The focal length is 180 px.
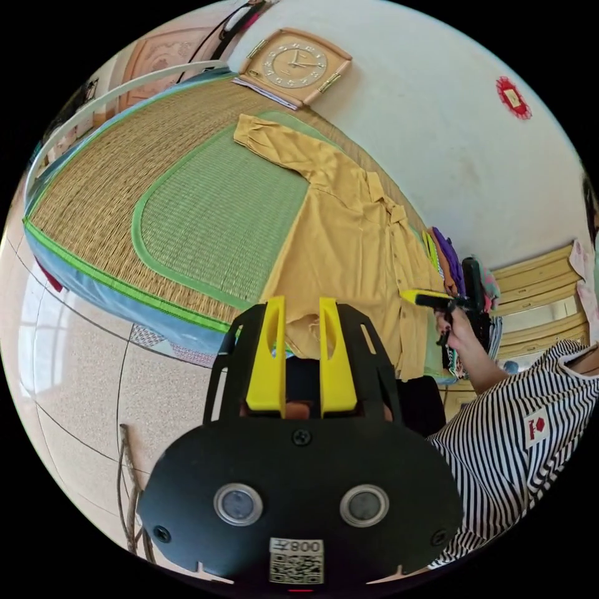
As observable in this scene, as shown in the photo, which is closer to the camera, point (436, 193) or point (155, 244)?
point (155, 244)

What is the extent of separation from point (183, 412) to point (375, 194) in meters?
1.085

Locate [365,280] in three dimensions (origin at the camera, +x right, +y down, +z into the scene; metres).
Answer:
(0.146, -0.059, 0.385)

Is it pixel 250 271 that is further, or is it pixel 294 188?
pixel 294 188

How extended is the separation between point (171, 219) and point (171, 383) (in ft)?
2.074

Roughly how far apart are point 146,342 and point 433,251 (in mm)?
1425

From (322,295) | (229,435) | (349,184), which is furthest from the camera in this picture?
(349,184)

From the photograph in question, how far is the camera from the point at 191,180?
0.204m

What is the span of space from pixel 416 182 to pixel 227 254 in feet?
3.445

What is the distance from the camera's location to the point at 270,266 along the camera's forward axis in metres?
0.262

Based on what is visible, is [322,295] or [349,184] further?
[349,184]

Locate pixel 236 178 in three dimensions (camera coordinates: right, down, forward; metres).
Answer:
(-0.117, -0.229, 0.253)

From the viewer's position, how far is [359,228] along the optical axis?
0.416 meters

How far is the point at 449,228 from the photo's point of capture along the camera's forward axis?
85.8 cm

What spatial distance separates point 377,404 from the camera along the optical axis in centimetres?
6.0

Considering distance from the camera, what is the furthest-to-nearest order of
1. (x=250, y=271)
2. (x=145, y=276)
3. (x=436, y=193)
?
(x=436, y=193)
(x=250, y=271)
(x=145, y=276)

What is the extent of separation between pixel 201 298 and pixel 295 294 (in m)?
0.141

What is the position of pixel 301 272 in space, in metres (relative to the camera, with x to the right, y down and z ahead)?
(-0.001, -0.056, 0.292)

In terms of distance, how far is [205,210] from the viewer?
8.43 inches

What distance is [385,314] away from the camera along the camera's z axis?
405 millimetres

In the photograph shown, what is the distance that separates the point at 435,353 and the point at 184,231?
0.911 m

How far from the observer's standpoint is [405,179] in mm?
701

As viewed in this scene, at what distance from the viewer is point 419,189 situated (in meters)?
0.719
